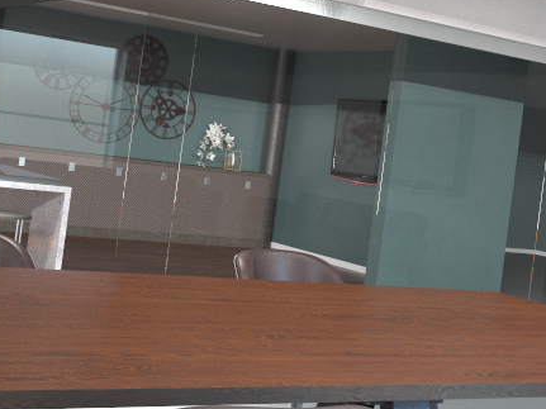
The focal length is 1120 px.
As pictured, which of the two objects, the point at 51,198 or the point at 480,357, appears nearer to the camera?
the point at 480,357

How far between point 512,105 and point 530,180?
0.51 metres

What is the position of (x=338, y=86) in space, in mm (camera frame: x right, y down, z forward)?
(371, -665, 6321)

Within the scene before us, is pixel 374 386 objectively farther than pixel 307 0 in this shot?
No

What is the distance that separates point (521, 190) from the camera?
278 inches

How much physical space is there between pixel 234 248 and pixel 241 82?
89cm

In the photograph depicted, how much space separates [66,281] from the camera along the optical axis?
3001mm

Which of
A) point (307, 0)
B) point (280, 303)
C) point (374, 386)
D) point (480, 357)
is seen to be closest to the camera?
point (374, 386)

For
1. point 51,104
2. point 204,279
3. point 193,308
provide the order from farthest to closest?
1. point 51,104
2. point 204,279
3. point 193,308

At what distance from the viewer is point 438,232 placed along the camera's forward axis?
6772mm

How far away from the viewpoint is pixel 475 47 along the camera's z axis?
6739 millimetres

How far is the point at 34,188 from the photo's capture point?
18.3 feet

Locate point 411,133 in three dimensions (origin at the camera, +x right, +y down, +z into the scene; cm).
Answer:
(81, -42, 660)

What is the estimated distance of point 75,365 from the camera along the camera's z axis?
1.99m

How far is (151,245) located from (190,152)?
515mm

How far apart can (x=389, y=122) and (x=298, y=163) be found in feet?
2.13

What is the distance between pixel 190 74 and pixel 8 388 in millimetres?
4215

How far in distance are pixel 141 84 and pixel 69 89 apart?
37cm

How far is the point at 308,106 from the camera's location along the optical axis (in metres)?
6.24

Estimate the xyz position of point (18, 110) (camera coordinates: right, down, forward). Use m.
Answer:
(-1.19, -0.45, 5.49)

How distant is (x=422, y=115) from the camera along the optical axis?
21.7 ft

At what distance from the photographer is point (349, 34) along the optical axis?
6319 mm

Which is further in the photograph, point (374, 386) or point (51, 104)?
point (51, 104)
